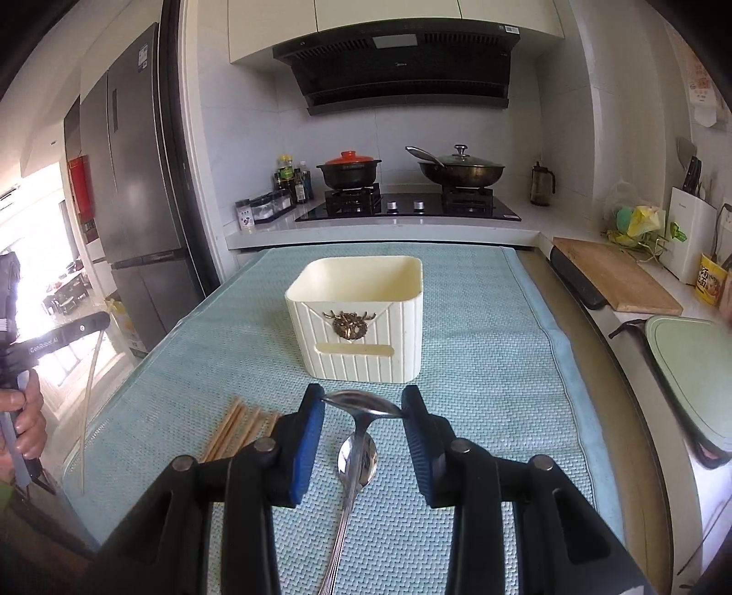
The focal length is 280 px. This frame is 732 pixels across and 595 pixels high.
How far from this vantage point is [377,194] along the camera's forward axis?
1.04 metres

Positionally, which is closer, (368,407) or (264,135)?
(368,407)

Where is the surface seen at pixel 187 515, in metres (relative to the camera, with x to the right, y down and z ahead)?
(-0.043, 0.049, 0.046)

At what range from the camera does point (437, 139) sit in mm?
1050

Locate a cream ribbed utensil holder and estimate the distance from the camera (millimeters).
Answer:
[362, 316], 304 millimeters

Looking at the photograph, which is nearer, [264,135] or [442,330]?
[442,330]

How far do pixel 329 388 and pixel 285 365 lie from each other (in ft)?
0.29

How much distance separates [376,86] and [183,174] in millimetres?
823

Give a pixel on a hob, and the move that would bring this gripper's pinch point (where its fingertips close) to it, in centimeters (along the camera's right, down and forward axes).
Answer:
[407,208], offset (15.1, -39.3, 74.6)

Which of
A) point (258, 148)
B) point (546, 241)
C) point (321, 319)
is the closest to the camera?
point (321, 319)

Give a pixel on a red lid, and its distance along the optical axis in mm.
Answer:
(350,158), 923 mm

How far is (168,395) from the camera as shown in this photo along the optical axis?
36.6 cm

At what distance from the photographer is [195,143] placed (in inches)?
26.08

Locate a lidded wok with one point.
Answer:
(460, 170)

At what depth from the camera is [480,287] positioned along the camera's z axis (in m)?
0.55

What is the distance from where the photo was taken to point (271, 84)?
96.4cm

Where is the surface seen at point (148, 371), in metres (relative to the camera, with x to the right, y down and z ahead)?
(-0.408, 0.104, 0.417)

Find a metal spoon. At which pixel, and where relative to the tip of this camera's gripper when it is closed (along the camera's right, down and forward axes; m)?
(362, 403), offset (-0.001, 0.002, -0.007)

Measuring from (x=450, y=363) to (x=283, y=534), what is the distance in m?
0.30

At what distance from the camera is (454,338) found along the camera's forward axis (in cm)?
41.3

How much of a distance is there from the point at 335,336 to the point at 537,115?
1.34 meters

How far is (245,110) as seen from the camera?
860 millimetres

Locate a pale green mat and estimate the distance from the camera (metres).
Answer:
(481, 330), 0.430 metres
